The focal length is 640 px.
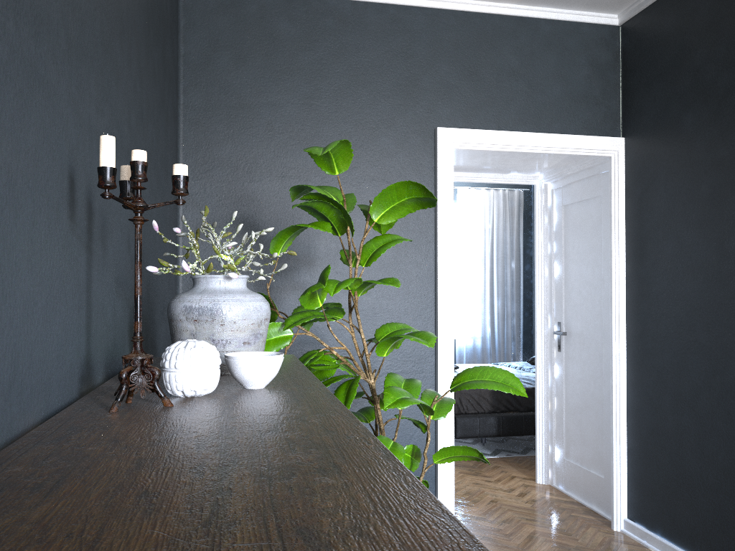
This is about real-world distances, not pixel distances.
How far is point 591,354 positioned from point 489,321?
14.1 ft

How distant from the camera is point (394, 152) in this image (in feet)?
11.3

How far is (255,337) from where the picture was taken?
150cm

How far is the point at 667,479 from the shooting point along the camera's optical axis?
332 centimetres

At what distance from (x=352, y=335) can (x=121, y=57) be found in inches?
47.0

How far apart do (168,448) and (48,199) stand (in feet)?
1.61

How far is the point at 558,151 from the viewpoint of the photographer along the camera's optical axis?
3.64 meters

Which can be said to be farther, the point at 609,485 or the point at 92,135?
the point at 609,485

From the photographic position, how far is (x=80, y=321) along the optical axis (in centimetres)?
122

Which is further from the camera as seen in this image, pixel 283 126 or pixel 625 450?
pixel 625 450

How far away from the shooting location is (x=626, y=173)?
368 cm

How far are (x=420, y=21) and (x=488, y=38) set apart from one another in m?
0.40

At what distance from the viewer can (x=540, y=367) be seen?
461cm

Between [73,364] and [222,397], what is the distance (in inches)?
11.1

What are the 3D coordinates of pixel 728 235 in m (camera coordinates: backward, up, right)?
(-2.92, 0.23, 1.65)

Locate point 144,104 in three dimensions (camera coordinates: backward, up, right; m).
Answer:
(-2.06, 0.59, -0.72)

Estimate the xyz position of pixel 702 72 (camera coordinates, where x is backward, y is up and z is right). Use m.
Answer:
(-3.08, 1.03, 1.62)

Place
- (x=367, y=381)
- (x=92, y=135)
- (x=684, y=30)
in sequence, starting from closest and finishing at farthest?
(x=92, y=135) < (x=367, y=381) < (x=684, y=30)

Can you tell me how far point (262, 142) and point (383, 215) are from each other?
1303 millimetres

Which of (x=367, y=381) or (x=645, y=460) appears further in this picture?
(x=645, y=460)

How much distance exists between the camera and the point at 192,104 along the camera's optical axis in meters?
3.25

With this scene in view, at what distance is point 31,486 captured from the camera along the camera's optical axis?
2.00 feet

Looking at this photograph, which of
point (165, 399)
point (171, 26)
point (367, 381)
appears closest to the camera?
point (165, 399)
